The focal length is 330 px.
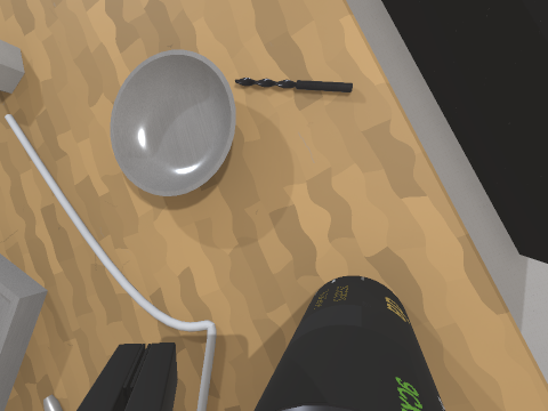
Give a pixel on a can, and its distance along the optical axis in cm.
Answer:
[353, 355], 9.0 cm

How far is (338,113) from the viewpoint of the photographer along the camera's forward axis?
0.637 feet

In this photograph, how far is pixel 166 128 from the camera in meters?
0.218

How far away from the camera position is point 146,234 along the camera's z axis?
228mm

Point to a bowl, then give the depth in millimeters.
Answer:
(172, 122), 217 millimeters

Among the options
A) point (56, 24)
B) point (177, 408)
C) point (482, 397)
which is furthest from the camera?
point (56, 24)

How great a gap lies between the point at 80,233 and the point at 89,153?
6.3cm

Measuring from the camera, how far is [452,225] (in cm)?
18.1

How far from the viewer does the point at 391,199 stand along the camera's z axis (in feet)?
0.616

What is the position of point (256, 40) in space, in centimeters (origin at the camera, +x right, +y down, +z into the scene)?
(-1.2, -10.4, 20.6)

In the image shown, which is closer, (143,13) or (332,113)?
(332,113)

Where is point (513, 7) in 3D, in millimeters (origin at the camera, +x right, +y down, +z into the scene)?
(319, -267, 480)

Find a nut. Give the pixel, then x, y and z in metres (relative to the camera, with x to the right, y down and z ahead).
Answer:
[1, 67], at (-0.217, -0.110, 0.240)

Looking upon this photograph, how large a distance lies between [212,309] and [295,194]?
94 mm

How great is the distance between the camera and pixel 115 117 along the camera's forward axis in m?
0.210

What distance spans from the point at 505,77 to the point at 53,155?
2.175 feet

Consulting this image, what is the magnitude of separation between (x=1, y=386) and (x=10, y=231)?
12.9 cm

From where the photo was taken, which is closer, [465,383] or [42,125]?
[465,383]

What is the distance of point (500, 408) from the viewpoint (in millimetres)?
176

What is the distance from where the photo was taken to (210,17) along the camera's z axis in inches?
8.42
